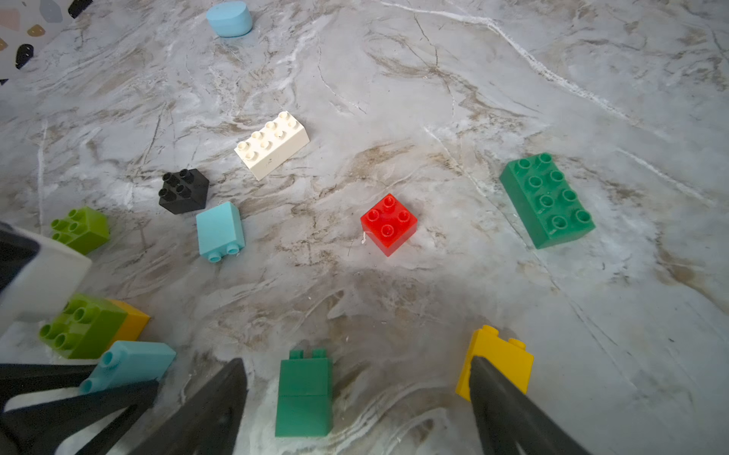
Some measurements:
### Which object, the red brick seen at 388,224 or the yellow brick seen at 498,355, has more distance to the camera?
the red brick

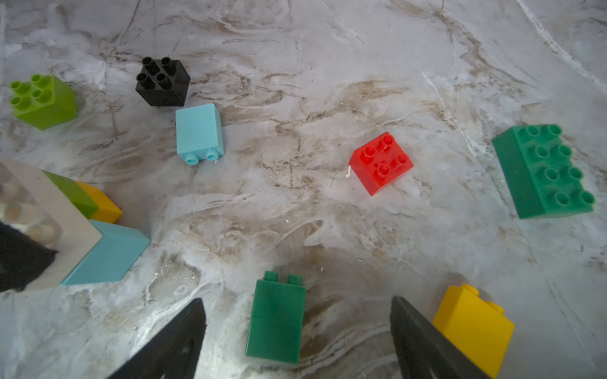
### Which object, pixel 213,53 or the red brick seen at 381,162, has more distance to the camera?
pixel 213,53

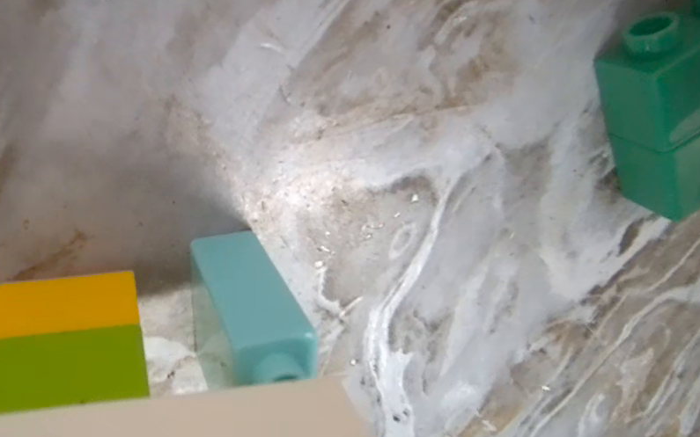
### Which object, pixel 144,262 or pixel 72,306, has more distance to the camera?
pixel 144,262

